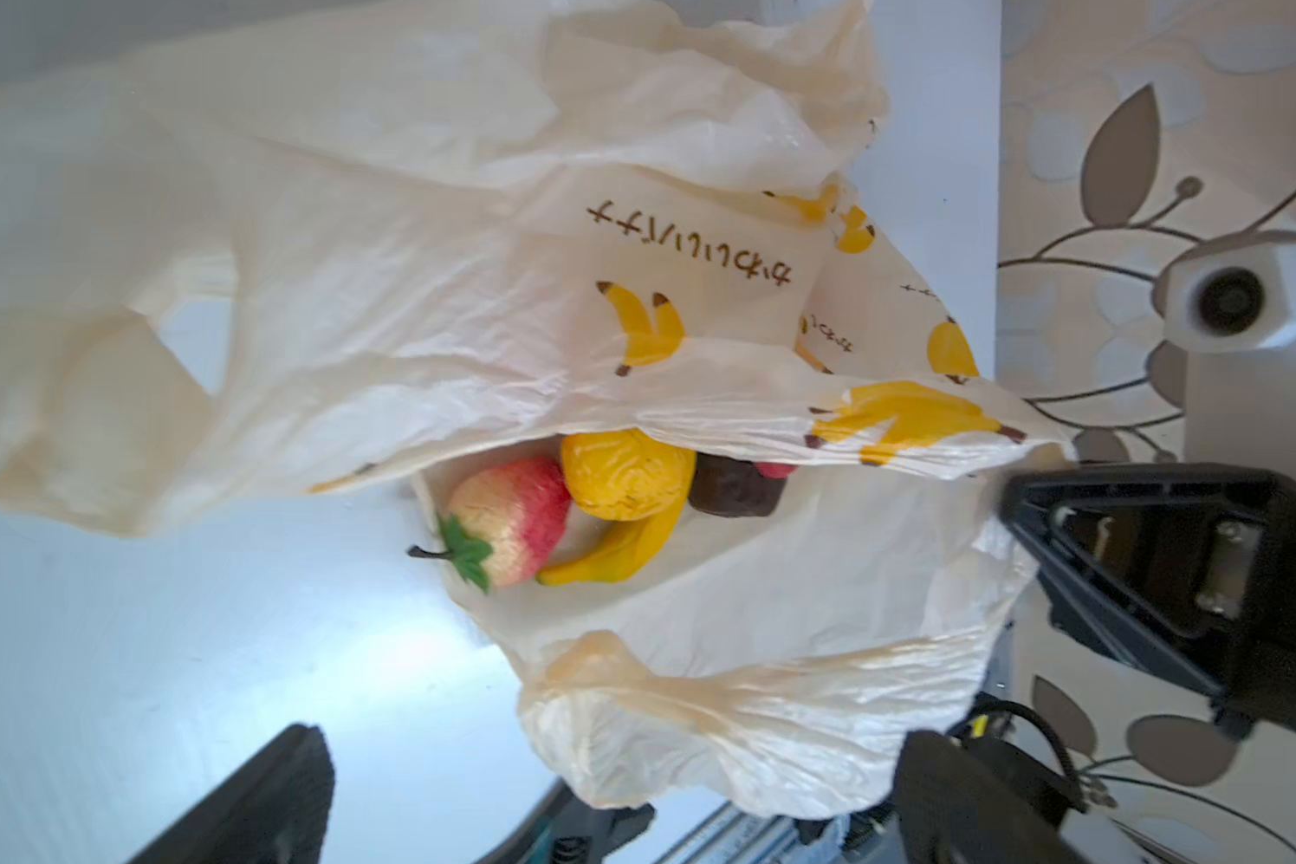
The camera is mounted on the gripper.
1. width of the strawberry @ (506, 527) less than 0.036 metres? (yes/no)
No
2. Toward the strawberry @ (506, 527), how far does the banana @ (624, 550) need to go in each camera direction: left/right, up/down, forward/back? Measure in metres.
0.053 metres to the left, then 0.022 metres up, then 0.062 metres back
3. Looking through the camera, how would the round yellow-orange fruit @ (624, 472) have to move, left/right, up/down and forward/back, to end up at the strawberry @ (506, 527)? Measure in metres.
0.052 metres to the left, then 0.021 metres down, then 0.018 metres back
